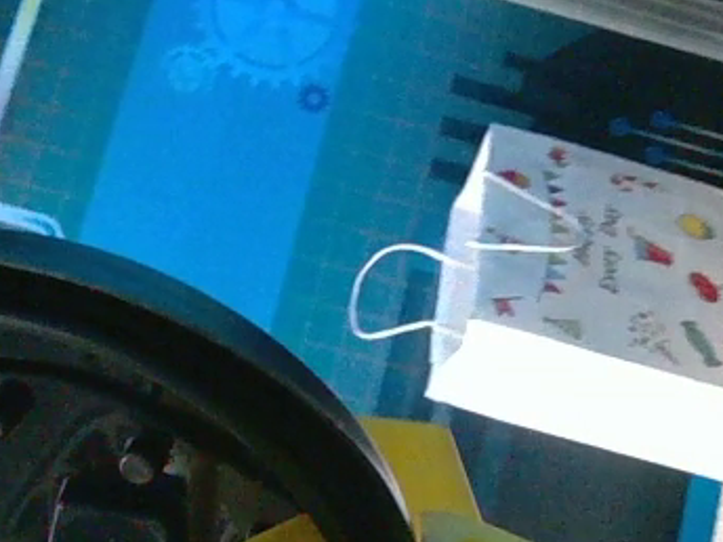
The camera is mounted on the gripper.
Question: Would you say the black lid @ 17,456 sits under 0.2 m away from the camera?
Answer: yes

Question: At what distance from the camera does the white paper bag @ 646,297 appear in m? A rough figure will do. Number only.
Answer: 0.60

Question: If I'm looking through this camera, how far away is pixel 373,366 in m? A rough figure will do. Number only.
Answer: 0.76

Question: which is nearer, pixel 526,190 or pixel 110,316
Answer: pixel 110,316

Question: Please determine how far apart pixel 209,482 and the black lid @ 17,456 are. (in m) A rough figure will do. Number only.
Answer: 0.02

Question: Pixel 526,190 to pixel 381,120, how far in m? A rough figure will do. Number only.
Answer: 0.20

Question: Could you estimate how far pixel 209,482 is from the camera in m? A rough figure will do. Number only.
Answer: 0.09

Question: Tell me the distance from the camera to pixel 337,223. (in m) A rough figure will do. Number only.
Answer: 0.77

